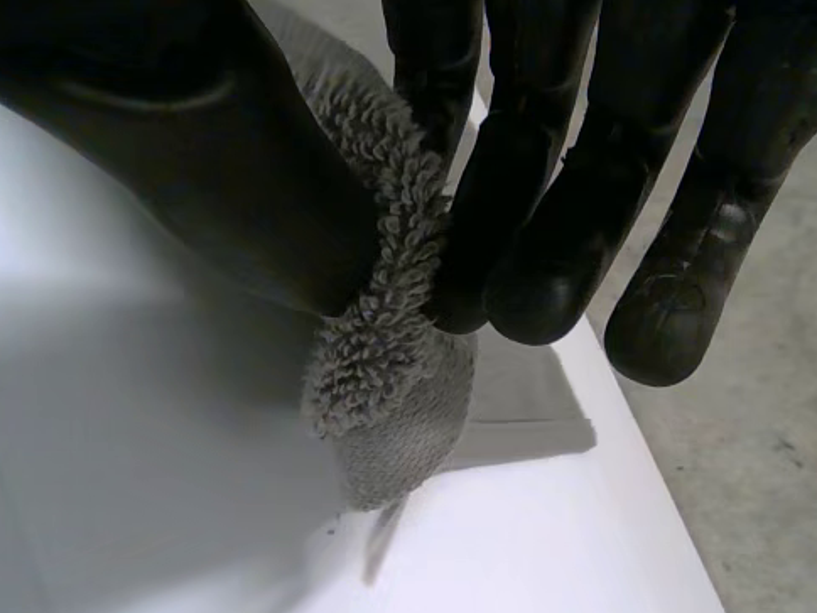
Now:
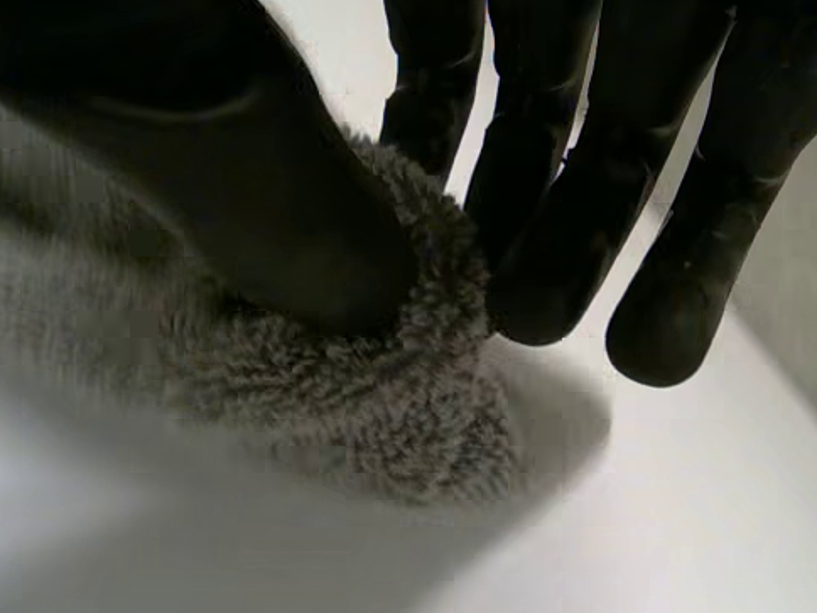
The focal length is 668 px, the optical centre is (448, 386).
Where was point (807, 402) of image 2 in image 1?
[667, 465]
